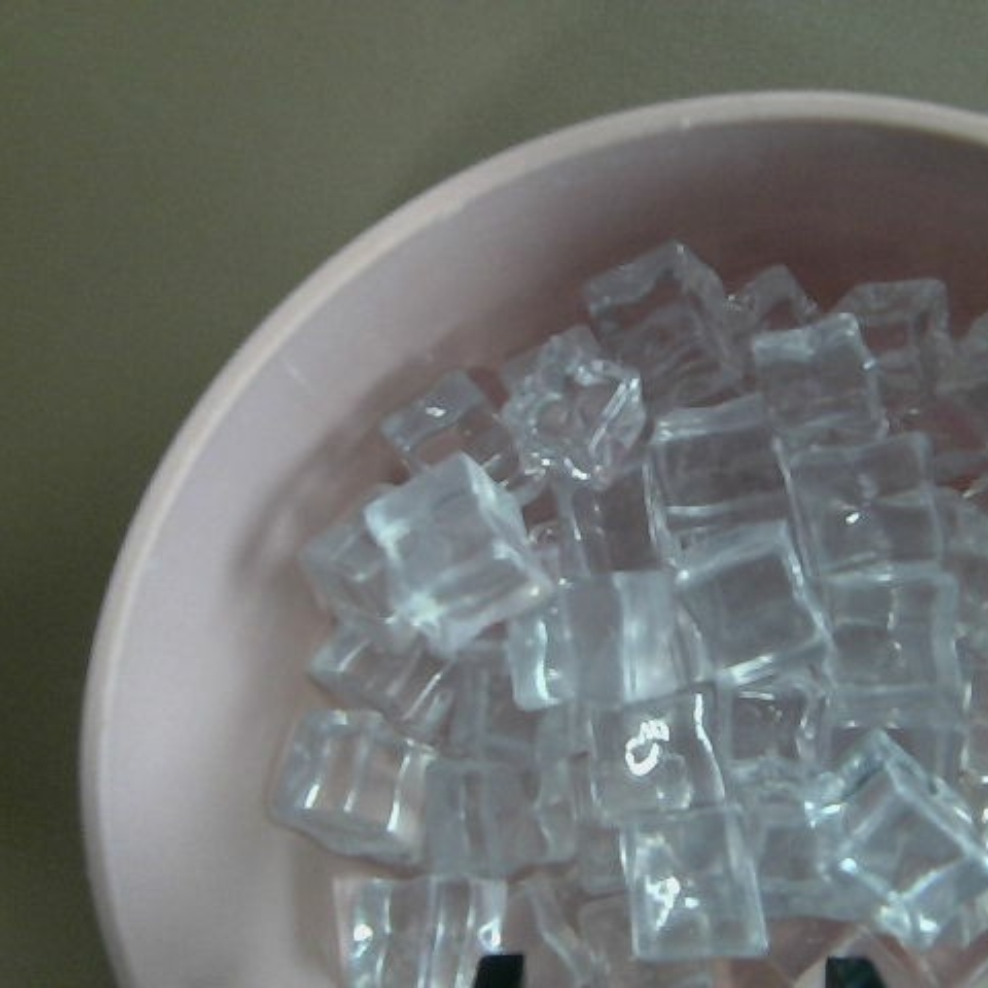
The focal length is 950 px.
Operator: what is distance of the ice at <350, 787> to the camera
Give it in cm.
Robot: 18 centimeters.
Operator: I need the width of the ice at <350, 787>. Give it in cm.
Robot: 3 centimeters.
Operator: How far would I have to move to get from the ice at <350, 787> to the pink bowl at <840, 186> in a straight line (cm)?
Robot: 14 centimeters.
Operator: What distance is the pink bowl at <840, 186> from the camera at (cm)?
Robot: 15 centimeters.
